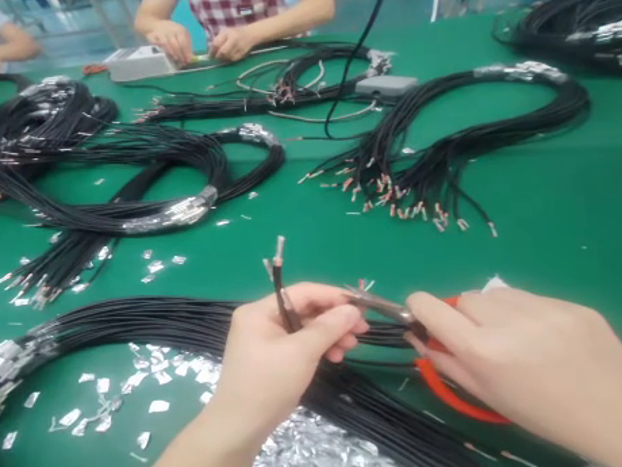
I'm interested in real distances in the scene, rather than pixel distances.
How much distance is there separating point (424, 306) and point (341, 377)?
0.149m

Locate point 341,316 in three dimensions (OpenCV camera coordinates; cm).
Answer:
(1.6, 6.2, 24.3)

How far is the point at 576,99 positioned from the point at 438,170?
0.253 metres

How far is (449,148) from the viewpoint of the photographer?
55.9cm

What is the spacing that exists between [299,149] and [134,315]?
15.43 inches

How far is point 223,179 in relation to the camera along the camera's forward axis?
21.57 inches

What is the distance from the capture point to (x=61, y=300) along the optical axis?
1.439 ft

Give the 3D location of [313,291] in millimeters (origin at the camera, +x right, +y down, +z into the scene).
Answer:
(0, 45, 248)

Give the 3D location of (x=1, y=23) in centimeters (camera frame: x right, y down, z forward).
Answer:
(-93.2, -83.9, 118.8)

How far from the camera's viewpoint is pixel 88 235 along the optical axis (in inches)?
20.42

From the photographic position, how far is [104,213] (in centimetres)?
52.3

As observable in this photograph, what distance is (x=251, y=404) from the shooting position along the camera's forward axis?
0.207 metres

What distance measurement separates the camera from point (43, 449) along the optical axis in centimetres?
31.8

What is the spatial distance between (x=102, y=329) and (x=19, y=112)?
29.24 inches

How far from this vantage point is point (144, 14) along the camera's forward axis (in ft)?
3.336

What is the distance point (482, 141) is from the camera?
1.864 feet
